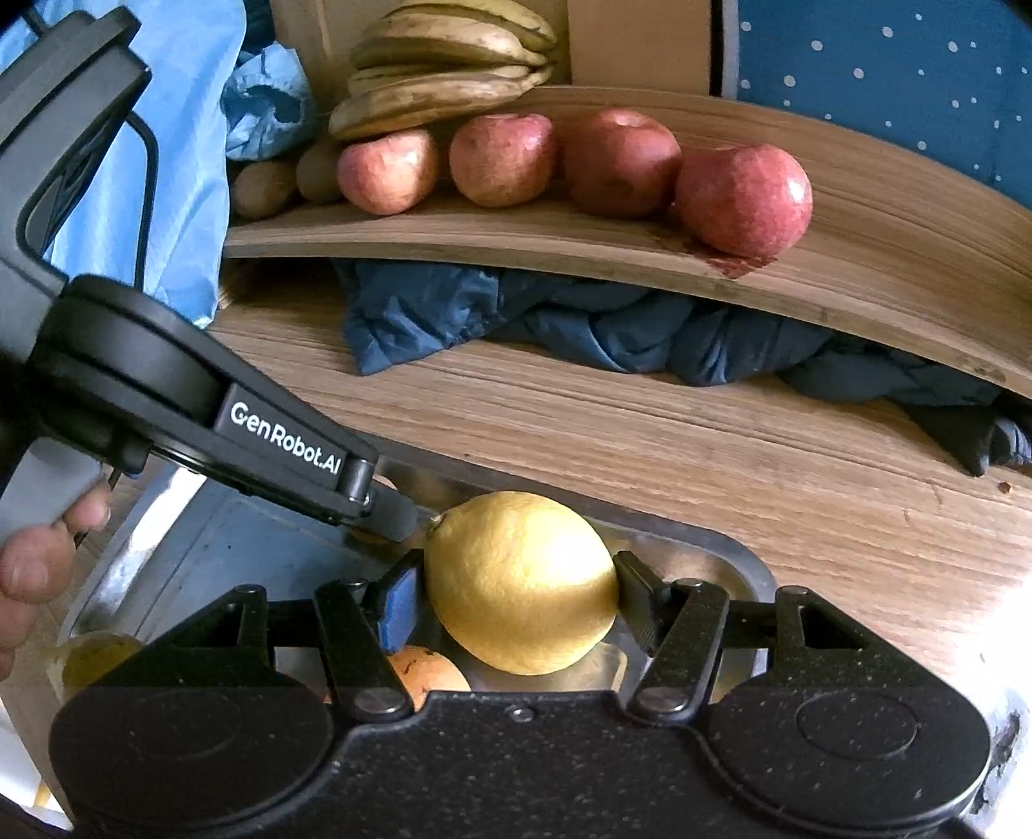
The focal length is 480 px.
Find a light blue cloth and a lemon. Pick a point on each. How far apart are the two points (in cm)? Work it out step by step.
Light blue cloth: pixel (266, 97), depth ≈ 25.3 cm
Lemon: pixel (521, 578), depth ≈ 11.6 cm
Offset in the image plane ≈ 35.0 cm
Depth offset = 25.3 - 11.6 = 13.7 cm
Distance = √(offset in the image plane² + depth offset²) = √(35.0² + 13.7²) = 37.6 cm
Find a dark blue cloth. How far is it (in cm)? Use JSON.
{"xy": [406, 310], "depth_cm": 26.4}
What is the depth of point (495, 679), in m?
0.146
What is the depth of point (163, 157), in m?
0.235
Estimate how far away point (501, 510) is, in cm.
12.7
